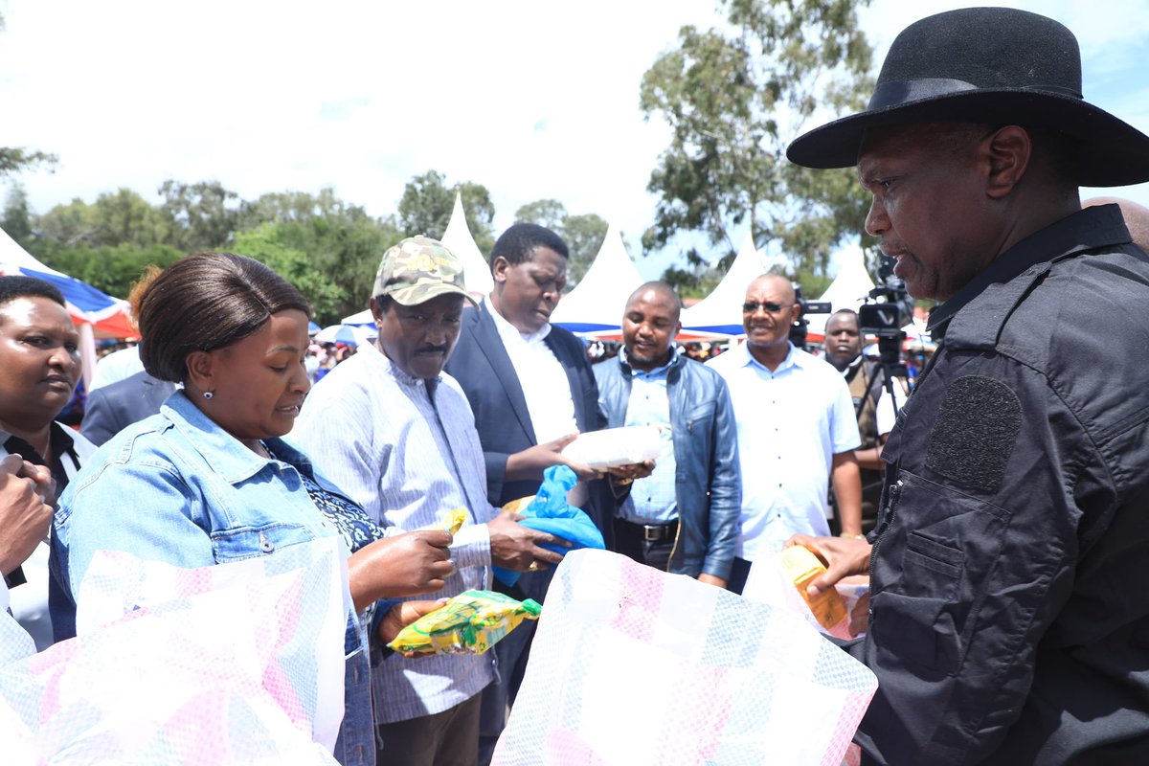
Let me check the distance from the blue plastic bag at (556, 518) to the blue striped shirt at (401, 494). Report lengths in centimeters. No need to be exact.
32 centimeters

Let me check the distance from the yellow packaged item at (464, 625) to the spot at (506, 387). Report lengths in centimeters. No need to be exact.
121 centimeters

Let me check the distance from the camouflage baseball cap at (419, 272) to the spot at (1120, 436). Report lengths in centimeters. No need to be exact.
148 centimeters

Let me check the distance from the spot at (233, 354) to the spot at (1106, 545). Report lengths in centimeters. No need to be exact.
128 centimeters

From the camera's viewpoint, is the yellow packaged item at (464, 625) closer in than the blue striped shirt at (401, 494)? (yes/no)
yes

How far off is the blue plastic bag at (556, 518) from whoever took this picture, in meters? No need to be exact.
2.11 meters

